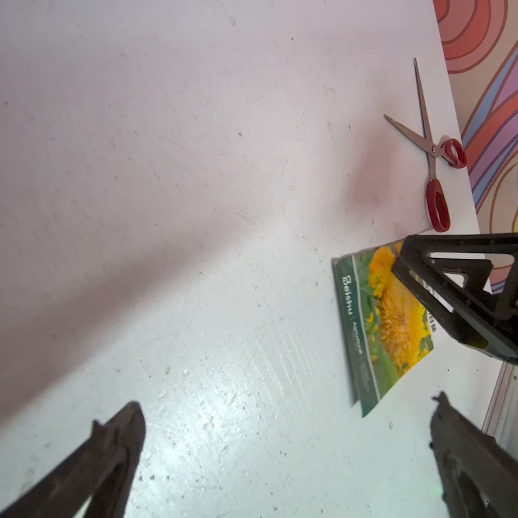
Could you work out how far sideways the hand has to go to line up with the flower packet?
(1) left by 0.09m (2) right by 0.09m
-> (2) right by 0.09m
